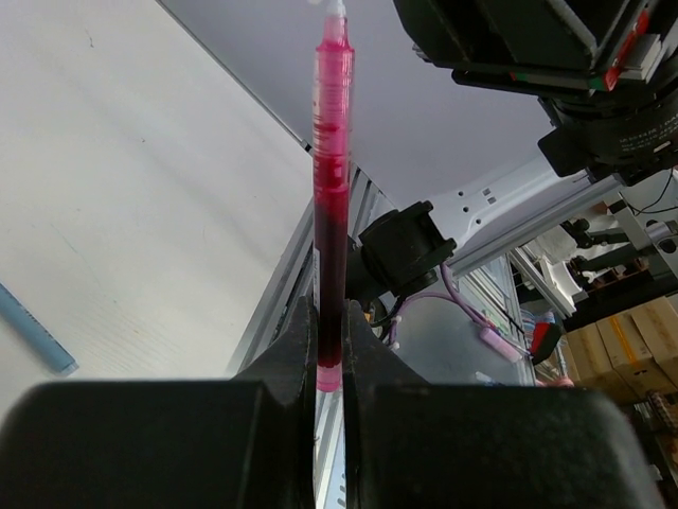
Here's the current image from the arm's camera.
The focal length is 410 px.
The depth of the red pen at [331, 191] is 0.104 metres.
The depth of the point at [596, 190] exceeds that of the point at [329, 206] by 0.555 metres.
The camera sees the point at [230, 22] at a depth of 0.645 metres.
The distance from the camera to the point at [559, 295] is 1.294 metres.
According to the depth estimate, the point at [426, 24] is 0.119 metres from the camera.
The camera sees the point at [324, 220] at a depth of 0.108 metres.
